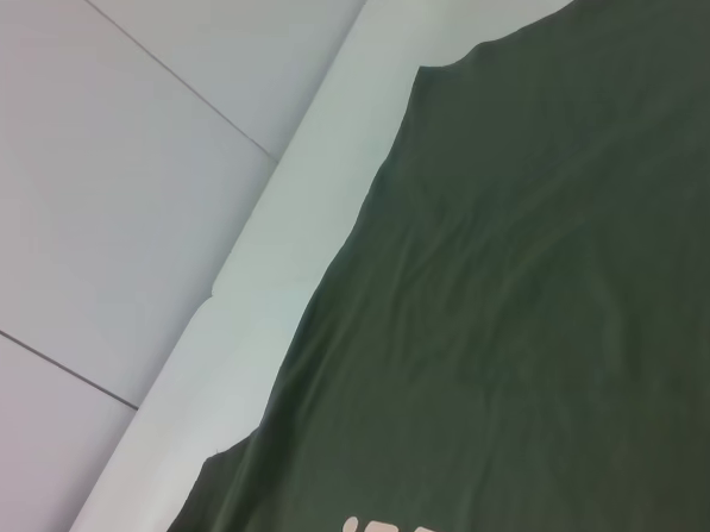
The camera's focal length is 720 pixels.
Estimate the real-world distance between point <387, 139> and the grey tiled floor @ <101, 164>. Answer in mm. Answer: Best guess: 336 mm.
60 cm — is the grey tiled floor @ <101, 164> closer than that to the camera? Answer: nope
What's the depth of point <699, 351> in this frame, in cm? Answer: 34.9 cm, roughly.
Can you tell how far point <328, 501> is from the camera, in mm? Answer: Maybe 484 mm.
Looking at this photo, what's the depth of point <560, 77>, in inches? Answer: 23.3 in.
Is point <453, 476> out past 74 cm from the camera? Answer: nope
